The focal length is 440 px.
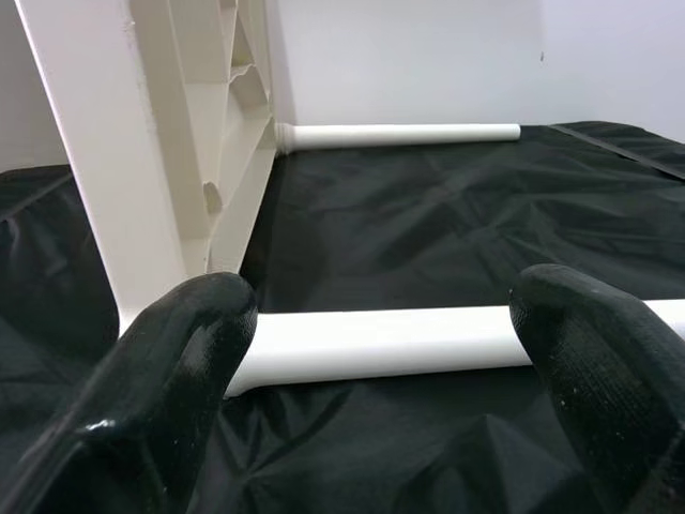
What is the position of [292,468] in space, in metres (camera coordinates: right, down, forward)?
(-0.026, 0.104, 0.210)

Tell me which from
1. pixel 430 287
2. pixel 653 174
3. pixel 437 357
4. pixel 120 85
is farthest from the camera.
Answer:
pixel 653 174

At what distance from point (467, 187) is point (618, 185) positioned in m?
0.18

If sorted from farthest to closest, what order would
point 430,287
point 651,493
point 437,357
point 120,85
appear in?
point 430,287, point 437,357, point 120,85, point 651,493

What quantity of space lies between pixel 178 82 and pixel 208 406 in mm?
155

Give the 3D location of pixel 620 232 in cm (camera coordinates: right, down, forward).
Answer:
(25.5, -2.0, 40.1)

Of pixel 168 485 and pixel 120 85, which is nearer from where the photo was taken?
pixel 168 485

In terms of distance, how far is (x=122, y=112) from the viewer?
173 mm

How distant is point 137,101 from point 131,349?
0.461 feet

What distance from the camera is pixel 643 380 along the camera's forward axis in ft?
0.20

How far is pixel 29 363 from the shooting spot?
0.26 m

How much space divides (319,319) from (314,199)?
10.95 inches

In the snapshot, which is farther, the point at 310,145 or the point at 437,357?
the point at 310,145

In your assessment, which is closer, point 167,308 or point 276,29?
point 167,308

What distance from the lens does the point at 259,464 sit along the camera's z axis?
209 millimetres

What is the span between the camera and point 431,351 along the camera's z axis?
0.810 ft

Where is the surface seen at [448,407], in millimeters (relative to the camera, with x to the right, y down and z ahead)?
(54, 81, 228)

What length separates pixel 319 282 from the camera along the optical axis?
1.122 ft

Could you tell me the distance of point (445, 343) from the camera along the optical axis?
247 mm

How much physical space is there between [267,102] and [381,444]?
1.516 feet

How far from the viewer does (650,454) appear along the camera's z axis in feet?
0.20

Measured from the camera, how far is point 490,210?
1.512 feet
